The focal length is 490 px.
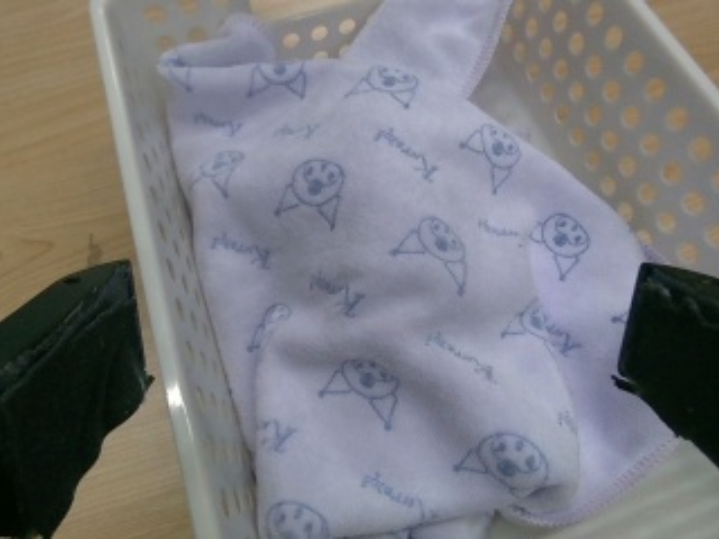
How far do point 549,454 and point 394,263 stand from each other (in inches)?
3.00

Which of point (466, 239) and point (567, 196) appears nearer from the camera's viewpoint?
point (466, 239)

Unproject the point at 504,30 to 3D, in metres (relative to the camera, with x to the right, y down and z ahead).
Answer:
(0.080, -0.133, 0.276)

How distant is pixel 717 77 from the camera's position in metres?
0.295

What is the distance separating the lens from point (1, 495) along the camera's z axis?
55 mm

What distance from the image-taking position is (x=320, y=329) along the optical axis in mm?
172

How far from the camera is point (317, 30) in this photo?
0.248m

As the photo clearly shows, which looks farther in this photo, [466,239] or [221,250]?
[221,250]

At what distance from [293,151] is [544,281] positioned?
11.7 centimetres

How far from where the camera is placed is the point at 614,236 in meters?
0.211

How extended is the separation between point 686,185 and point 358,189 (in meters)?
0.133

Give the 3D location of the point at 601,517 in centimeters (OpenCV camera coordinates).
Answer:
(9.6, 9.9, 19.9)

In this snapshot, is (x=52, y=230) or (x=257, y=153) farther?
(x=52, y=230)

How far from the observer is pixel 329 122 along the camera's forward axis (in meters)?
0.190

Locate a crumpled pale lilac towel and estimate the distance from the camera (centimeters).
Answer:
(394, 295), 16.3 centimeters

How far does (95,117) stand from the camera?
26.5 cm

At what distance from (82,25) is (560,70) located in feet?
0.921

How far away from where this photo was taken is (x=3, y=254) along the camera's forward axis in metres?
0.230
